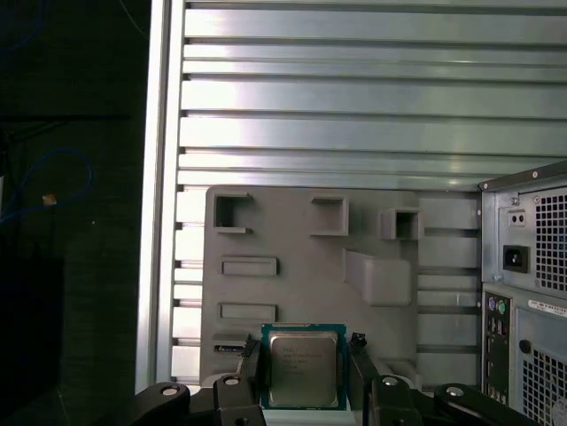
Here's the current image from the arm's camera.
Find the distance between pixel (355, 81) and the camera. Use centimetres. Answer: 37.4
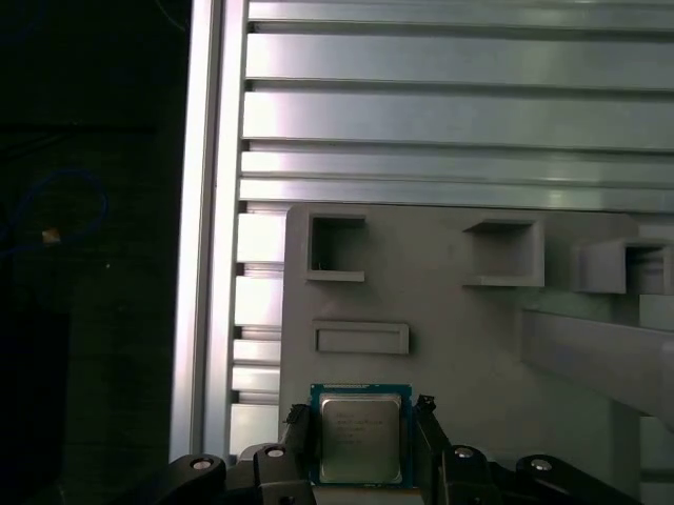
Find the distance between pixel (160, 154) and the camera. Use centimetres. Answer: 114.2
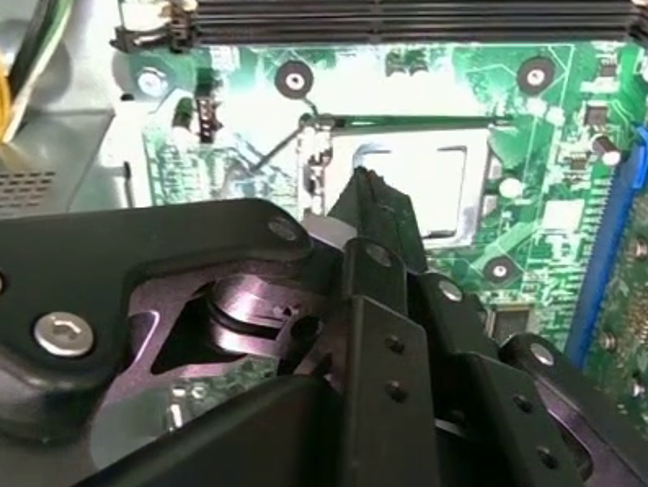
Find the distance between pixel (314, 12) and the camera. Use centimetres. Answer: 18.4
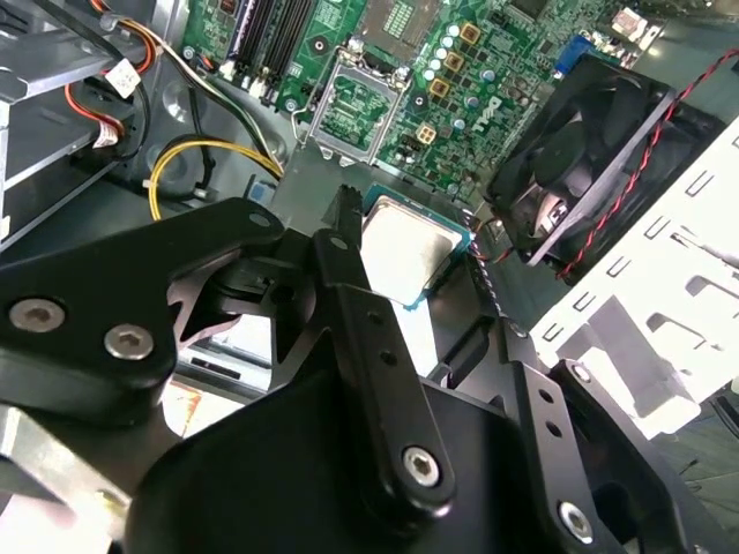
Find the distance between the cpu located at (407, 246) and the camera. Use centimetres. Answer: 14.9
